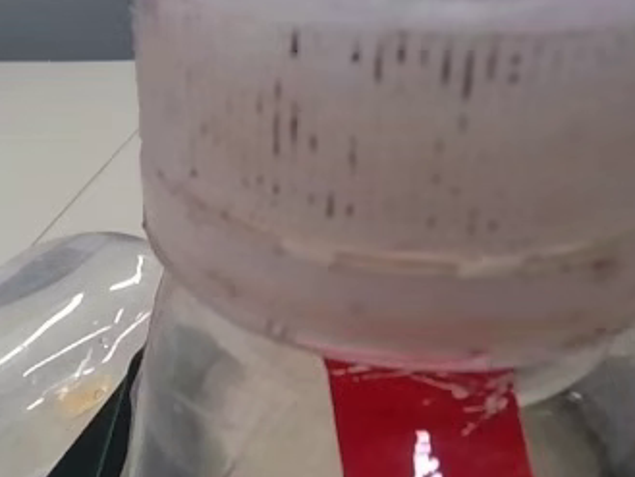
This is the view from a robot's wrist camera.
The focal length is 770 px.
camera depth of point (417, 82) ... 6 centimeters
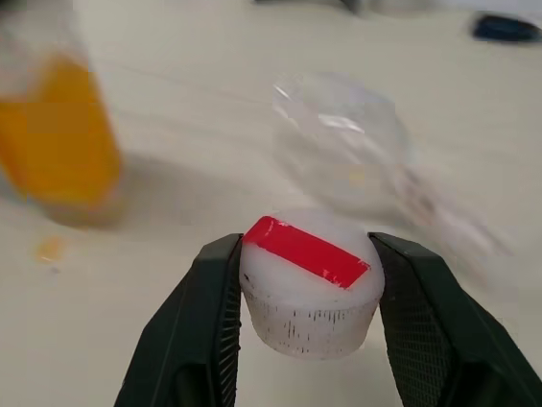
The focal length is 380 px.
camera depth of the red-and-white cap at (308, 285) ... 8 centimeters
